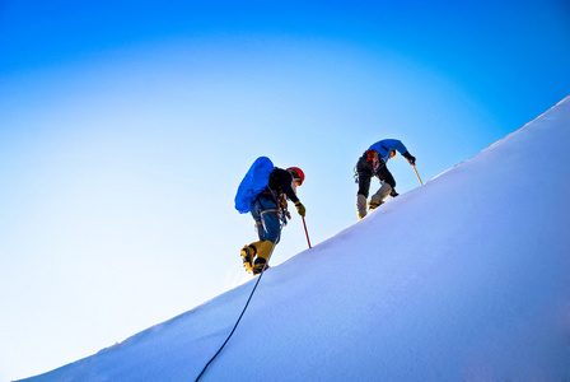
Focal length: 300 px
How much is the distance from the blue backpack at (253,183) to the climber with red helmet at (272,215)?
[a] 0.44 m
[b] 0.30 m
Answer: a
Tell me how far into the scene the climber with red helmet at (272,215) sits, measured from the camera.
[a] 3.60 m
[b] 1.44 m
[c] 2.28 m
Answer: a
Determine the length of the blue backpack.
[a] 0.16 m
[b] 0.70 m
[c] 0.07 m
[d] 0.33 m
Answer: b
